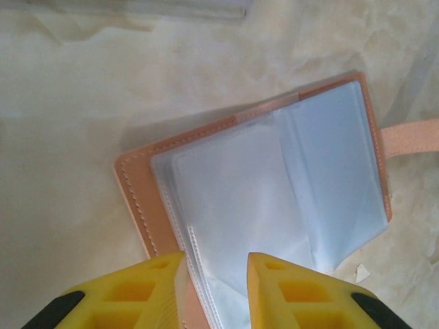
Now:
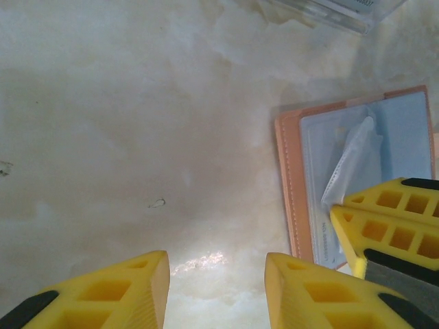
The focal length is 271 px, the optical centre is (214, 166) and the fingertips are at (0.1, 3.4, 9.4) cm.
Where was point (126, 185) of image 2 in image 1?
out of view
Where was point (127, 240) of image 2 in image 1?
out of view
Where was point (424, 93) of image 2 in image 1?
[360, 82]
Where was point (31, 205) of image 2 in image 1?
out of view
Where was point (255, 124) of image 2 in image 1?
[75, 194]
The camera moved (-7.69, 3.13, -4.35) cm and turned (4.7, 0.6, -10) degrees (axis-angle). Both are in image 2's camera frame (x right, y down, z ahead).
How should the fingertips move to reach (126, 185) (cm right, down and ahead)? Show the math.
In image 1: out of view, so can't triangulate
Depth ≈ 11.3 cm
Right of the camera = (x − centre x) × depth / focal length = (126 − 214) × 11.3 / 271 = -3.7 cm
Down from the camera = (y − centre y) × depth / focal length = (185 − 166) × 11.3 / 271 = 0.8 cm
From the fingertips = (right, down, depth) − fingertips = (-3.7, 0.8, 11.3) − (0.1, 3.4, 9.4) = (-3.8, -2.6, 1.9) cm
Would the fingertips close on that exact spot? no
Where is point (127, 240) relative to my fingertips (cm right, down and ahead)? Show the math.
In image 1: out of view, so can't triangulate
Depth ≈ 11.4 cm
Right of the camera = (x − centre x) × depth / focal length = (127 − 214) × 11.4 / 271 = -3.7 cm
Down from the camera = (y − centre y) × depth / focal length = (240 − 166) × 11.4 / 271 = 3.1 cm
From the fingertips = (right, down, depth) − fingertips = (-3.7, 3.1, 11.4) − (0.1, 3.4, 9.4) = (-3.8, -0.3, 2.0) cm
Would the fingertips close on that exact spot? no
